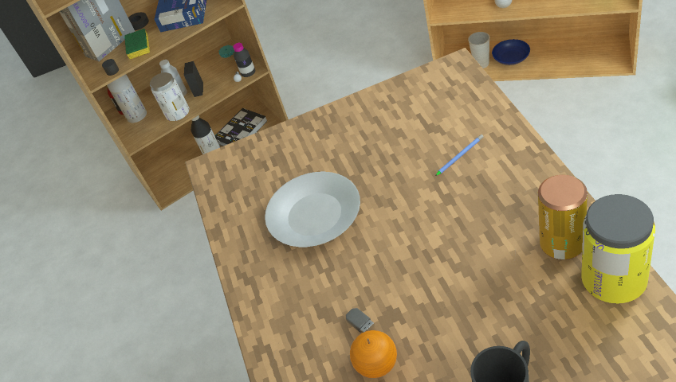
Q1. Say whether the can at (562,216) is located less than 0.4 m from the camera that shot this.
A1. no

Q2. Check whether the distance from the camera to the plug at (359,320) is below 2.1 m.
A2. yes

Q3. Ranking the spot at (583,277) and the pen at (460,154) by distance from the camera, which comes out farther?
A3. the pen at (460,154)

Q4. In the actual world, the plug at (359,320) is how far from the mug at (501,364)?
A4. 0.24 m

Q5. camera to the mug at (501,364) distance pls
A5. 0.94 m

Q6. How far is the spot at (157,35) from me, looking through this camera?
A6. 2.24 m

Q7. Would you say the spot at (569,165) or the spot at (336,213) is farther from the camera?
A7. the spot at (569,165)

